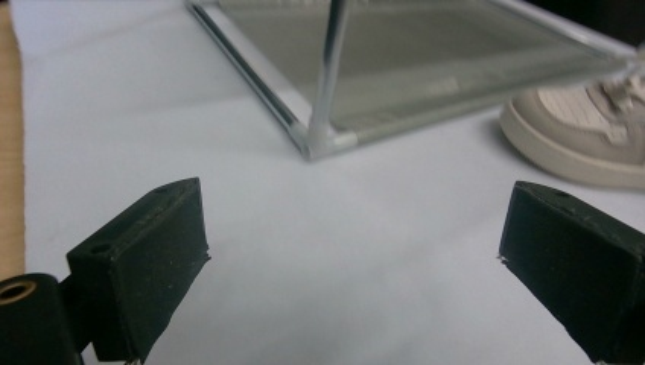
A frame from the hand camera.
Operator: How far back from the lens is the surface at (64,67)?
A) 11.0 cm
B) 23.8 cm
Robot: B
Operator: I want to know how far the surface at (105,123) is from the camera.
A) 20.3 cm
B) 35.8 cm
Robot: A
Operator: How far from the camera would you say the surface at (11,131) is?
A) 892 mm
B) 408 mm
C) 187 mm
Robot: C
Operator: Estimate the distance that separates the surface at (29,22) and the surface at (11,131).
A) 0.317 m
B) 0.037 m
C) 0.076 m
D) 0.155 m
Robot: D
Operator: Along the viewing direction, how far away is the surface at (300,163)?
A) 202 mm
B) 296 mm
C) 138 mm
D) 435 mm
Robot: A
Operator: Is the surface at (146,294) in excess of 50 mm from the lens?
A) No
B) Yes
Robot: B
